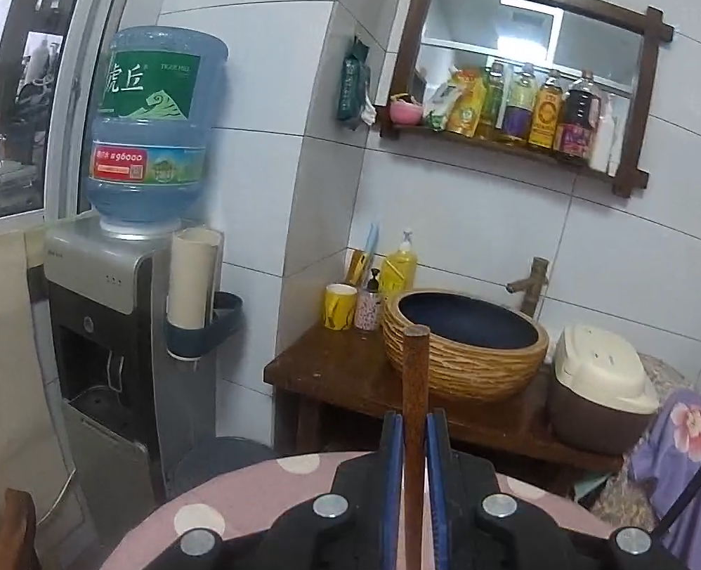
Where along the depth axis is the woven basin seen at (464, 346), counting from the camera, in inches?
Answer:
31.7 in
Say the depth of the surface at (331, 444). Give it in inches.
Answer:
39.3 in
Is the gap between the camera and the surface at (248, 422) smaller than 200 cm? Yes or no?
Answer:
Yes
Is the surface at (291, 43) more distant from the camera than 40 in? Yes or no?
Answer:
No
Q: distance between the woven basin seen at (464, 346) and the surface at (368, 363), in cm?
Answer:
27.5 cm
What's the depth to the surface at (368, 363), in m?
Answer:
1.003 m
